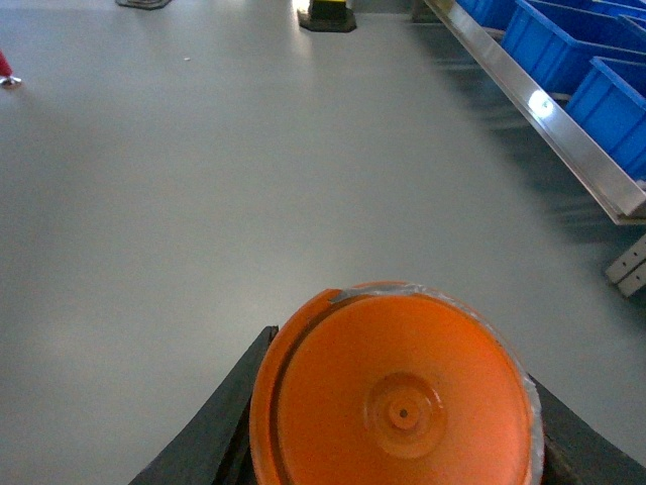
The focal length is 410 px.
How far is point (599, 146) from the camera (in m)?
1.164
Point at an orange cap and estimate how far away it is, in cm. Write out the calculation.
Pixel: (387, 384)
Edges: (255, 383), (530, 383)
Apparent size = 530 - 255 = 275 px
True size ≈ 4.6 cm
Depth = focal length · true size / apparent size = 410 · 4.6 / 275 = 6.9 cm
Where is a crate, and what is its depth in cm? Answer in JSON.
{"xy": [607, 105], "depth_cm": 116.5}
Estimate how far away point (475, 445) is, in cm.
6.6
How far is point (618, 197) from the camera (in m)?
1.115
